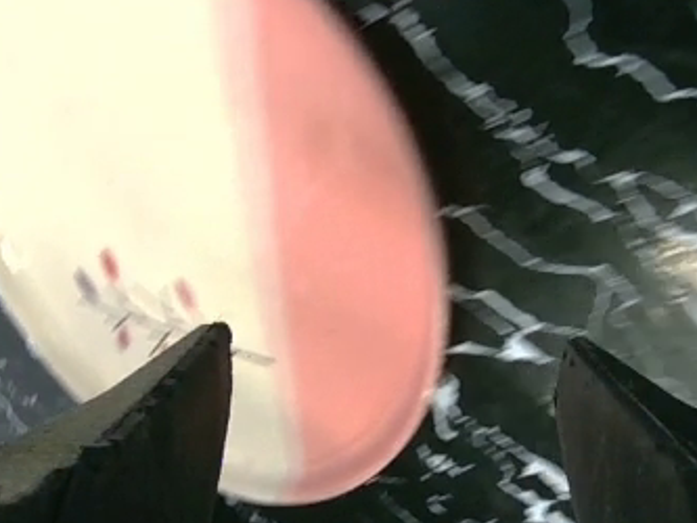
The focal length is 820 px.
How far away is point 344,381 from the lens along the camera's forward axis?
10.17 inches

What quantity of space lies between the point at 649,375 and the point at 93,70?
0.621 ft

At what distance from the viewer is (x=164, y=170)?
26.4 cm

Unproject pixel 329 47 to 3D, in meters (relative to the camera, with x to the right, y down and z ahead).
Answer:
(-0.005, -0.053, 0.203)

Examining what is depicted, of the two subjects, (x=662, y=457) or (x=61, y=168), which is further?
(x=61, y=168)

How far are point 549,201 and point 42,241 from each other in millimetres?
200

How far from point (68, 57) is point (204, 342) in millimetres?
162

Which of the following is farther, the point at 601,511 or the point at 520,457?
the point at 520,457

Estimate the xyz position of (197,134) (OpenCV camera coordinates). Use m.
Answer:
(-0.045, -0.038, 0.249)

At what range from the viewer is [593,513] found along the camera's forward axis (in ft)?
0.39

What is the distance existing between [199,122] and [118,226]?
0.06 m

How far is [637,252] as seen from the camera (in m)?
0.19

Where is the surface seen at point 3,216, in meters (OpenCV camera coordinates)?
(-0.132, -0.017, 0.320)

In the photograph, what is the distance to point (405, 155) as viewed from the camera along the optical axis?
0.21 meters

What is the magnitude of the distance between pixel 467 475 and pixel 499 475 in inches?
0.45

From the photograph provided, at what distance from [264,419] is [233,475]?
0.03 metres

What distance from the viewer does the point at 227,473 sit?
308 mm

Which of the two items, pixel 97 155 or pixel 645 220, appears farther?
pixel 97 155

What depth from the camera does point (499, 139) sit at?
20.2cm

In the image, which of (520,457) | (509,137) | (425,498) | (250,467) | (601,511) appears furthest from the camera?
(250,467)

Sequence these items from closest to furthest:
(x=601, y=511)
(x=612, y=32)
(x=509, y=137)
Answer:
(x=601, y=511), (x=612, y=32), (x=509, y=137)

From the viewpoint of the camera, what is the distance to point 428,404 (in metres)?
0.25

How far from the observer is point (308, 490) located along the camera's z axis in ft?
0.92
